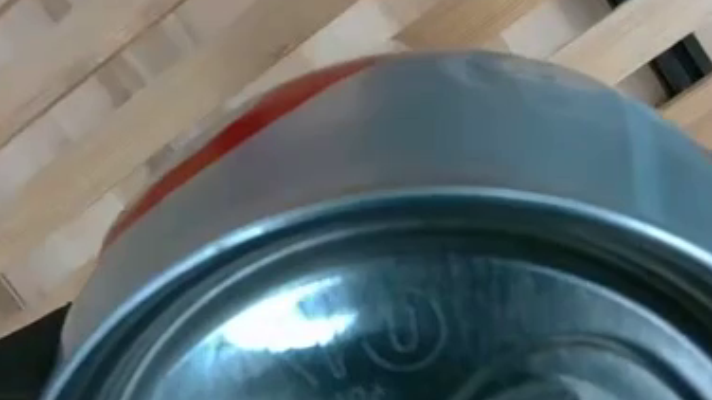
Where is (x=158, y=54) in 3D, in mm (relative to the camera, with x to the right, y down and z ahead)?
(-94, -70, 290)

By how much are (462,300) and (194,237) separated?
0.027 meters

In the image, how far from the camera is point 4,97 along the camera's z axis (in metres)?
0.162

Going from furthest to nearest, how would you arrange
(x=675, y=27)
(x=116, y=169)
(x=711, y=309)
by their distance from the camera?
(x=116, y=169)
(x=675, y=27)
(x=711, y=309)

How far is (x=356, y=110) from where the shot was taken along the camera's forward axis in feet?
0.233

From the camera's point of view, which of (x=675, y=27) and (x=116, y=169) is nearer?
(x=675, y=27)

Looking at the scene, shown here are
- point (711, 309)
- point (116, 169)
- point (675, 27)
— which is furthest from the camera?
point (116, 169)

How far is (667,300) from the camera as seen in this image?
0.057 m

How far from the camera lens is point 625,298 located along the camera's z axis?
0.189ft

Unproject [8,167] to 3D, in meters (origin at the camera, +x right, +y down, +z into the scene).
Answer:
(-0.188, -0.018, 0.334)

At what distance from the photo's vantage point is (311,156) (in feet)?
0.213

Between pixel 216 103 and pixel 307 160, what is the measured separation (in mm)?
98

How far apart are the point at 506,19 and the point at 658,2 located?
36mm

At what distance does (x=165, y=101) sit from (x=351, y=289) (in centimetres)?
11.5

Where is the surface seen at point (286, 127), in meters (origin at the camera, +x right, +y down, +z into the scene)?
(-0.008, -0.009, 0.072)

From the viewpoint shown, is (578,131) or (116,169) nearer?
(578,131)

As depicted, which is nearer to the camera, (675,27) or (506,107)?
(506,107)

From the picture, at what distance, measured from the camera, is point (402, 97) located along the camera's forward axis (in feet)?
0.235

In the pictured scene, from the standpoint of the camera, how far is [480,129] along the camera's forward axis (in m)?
0.064

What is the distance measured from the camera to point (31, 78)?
159mm

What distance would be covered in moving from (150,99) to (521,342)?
12.7 centimetres

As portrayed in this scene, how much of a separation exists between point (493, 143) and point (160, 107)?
0.385ft

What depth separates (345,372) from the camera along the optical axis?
0.061 m
